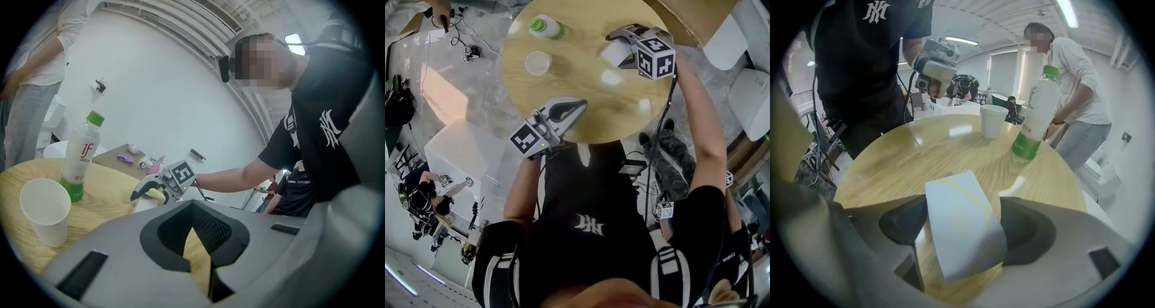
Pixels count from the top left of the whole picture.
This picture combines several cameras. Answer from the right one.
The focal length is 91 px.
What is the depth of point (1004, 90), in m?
3.03
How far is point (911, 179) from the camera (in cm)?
14.9
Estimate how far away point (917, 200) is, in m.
0.07
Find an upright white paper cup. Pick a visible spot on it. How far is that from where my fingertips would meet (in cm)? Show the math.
Where the fingertips would meet: at (957, 195), depth ≈ 10.7 cm
Upright white paper cup: at (994, 121), depth ≈ 22.1 cm
Ahead = object depth - fingertip depth = 22.1 - 10.7 = 11.4 cm
Right of the fingertips ≈ 8.9 cm
Down from the fingertips ≈ -13.2 cm
Distance = sqrt(ahead^2 + right^2 + down^2) = sqrt(11.4^2 + 8.9^2 + (-13.2)^2) = 19.6 cm
